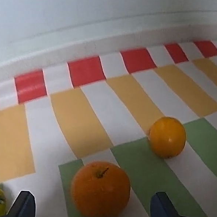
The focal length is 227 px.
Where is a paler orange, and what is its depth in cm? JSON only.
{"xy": [167, 137], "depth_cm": 17.2}
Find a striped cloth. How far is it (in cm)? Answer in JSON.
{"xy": [168, 93], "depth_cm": 25.0}
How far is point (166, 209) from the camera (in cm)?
9.4
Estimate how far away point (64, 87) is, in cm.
27.5
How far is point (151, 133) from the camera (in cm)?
18.1
